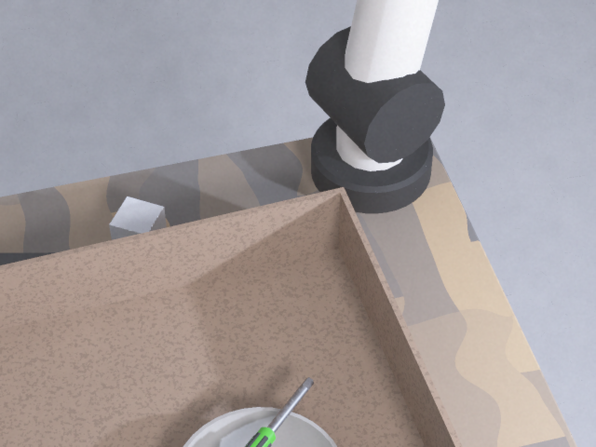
the spot at pixel (416, 46) depth = 1.126 m
which farther the spot at pixel (430, 114) vs the spot at pixel (454, 152) = The spot at pixel (454, 152)
depth at the spot at pixel (254, 141) = 2.363 m
